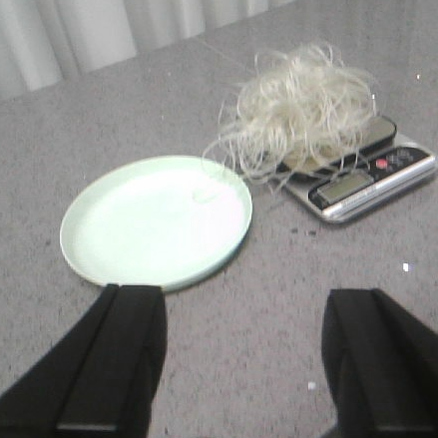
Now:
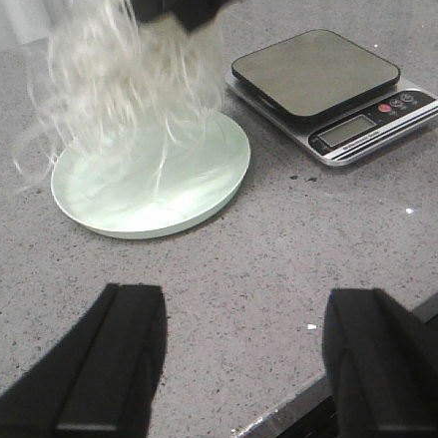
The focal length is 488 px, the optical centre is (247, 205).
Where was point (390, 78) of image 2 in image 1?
[387, 132]
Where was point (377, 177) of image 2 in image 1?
[375, 232]
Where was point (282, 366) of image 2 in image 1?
[283, 426]
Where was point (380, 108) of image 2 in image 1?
[378, 164]
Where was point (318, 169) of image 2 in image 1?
[318, 223]
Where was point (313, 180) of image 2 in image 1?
[313, 234]
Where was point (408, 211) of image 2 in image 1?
[405, 266]
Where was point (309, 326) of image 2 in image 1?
[309, 385]
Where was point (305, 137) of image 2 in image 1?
[305, 192]
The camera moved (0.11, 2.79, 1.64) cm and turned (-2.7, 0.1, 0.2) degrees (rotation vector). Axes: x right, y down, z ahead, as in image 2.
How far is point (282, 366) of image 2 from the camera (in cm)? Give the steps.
Match in image 1: (283, 426)
Lens distortion: small
With the camera's turn undone = (283, 426) rotated by (2.7, -0.1, -0.2) degrees = (282, 399)
Shift in y = 399 - 366 = 33 px
Pixels from centre = 399 - 205 = 194 px
Depth = (focal length * move down - pixels from centre * move ahead) / shift = (488 * 2.79 - 194 * 1.64) / 33 = (1361.52 - 318.16) / 33 = 1043.36 / 33 = 31.6 cm
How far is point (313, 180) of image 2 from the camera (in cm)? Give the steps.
Match in image 1: (313, 234)
Lens distortion: small
With the camera's turn undone = (313, 234) rotated by (2.7, -0.1, -0.2) degrees = (312, 211)
Shift in y = 211 - 180 = 31 px
Pixels from centre = 211 - 205 = 6 px
Depth = (focal length * move down - pixels from centre * move ahead) / shift = (488 * 2.79 - 6 * 1.64) / 31 = (1361.52 - 9.84) / 31 = 1351.68 / 31 = 43.6 cm
